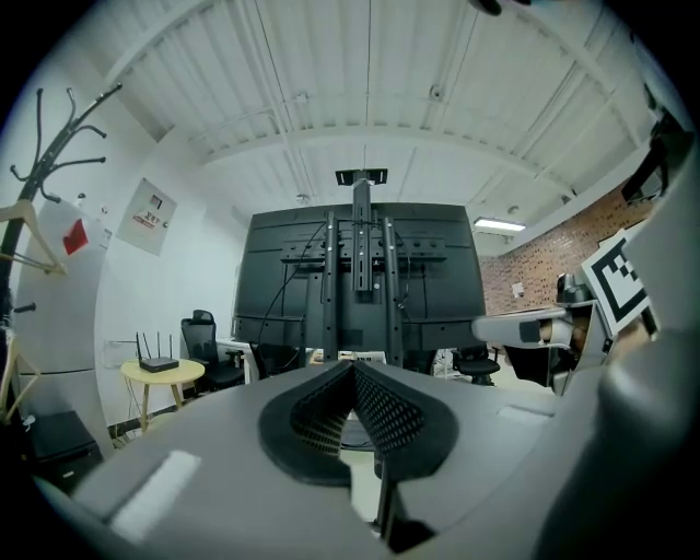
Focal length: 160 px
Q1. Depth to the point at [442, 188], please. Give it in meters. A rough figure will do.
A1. 2.0

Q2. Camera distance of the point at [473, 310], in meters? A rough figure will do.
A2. 0.6

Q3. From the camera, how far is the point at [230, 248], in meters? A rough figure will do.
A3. 2.2

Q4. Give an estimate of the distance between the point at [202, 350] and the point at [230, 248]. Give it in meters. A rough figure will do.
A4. 1.5

